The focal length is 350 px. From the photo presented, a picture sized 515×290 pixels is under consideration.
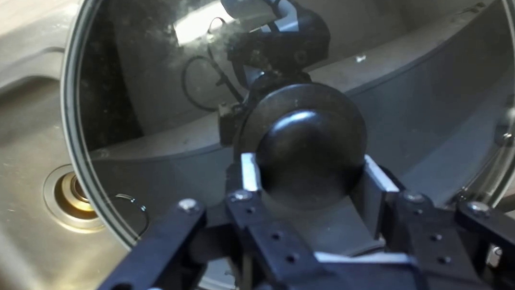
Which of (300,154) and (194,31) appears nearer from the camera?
(300,154)

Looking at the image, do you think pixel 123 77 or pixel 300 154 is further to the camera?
pixel 123 77

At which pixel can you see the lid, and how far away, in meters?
(161, 189), 0.215 meters

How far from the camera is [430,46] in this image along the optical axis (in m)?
0.199

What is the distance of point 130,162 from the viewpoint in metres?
0.211

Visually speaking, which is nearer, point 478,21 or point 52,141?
point 478,21

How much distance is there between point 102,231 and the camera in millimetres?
564

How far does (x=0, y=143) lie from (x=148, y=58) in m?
0.403

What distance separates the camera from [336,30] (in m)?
0.196

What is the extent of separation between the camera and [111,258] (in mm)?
582

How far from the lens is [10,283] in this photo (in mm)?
552

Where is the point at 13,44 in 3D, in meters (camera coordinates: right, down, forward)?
(-0.196, -0.080, 0.271)

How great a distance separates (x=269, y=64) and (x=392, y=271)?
0.130 m

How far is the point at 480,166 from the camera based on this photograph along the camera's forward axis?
0.211 meters

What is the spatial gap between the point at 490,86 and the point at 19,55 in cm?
33.3

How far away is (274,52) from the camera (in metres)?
0.195

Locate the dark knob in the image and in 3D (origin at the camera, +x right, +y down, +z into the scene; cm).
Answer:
(310, 146), at (2.3, 0.0, 15.4)

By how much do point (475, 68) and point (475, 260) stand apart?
0.122 meters

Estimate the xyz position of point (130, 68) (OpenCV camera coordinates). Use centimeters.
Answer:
(-7.4, -4.4, 20.0)
